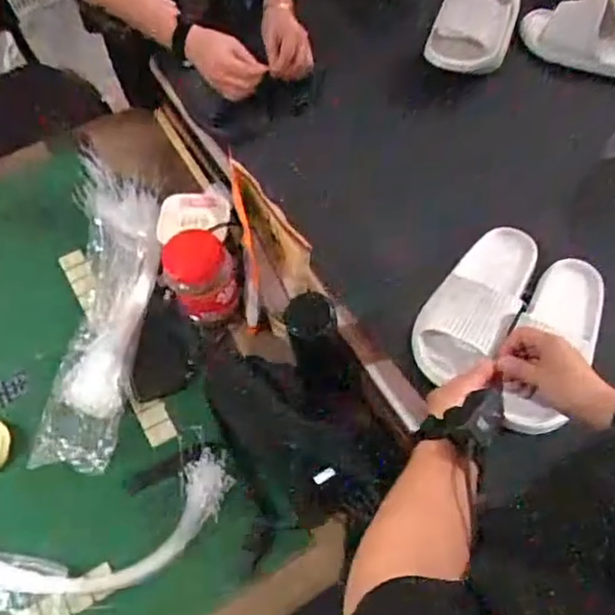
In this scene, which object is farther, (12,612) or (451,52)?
(451,52)

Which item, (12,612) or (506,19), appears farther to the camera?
(506,19)

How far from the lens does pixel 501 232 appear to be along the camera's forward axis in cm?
87.6

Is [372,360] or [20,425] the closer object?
[372,360]

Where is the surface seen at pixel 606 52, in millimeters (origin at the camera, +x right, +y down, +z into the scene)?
(521, -443, 1111)

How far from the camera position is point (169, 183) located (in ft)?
3.949

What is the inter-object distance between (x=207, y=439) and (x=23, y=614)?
296 millimetres

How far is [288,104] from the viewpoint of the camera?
1169 mm

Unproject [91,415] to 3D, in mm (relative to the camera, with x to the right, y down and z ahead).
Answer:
(-302, 152, 904)

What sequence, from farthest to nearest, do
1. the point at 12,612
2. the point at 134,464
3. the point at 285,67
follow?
the point at 285,67 > the point at 134,464 > the point at 12,612

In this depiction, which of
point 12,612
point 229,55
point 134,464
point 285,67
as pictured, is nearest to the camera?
point 12,612

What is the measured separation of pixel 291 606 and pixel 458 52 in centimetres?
88.9

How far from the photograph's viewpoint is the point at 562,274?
2.723 feet

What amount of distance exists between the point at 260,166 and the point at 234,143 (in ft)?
0.226

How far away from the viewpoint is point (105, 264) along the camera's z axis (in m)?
1.054

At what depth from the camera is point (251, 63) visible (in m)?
1.027

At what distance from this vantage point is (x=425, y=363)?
2.565 feet

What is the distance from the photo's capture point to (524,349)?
2.181 feet

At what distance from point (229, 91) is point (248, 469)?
0.607m

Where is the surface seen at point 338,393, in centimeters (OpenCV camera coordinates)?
(4.1, 11.3, 82.8)

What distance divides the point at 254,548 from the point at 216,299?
1.201 ft

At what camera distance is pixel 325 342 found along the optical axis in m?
0.828

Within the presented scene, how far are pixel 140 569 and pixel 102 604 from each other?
5.9cm
